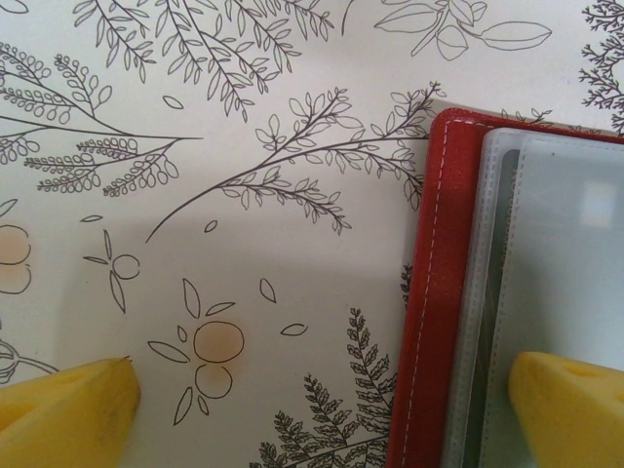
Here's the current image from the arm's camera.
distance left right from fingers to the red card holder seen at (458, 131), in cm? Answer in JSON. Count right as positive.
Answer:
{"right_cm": 3.4}
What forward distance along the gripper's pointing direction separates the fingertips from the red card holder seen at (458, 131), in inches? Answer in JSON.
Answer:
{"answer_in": 1.1}
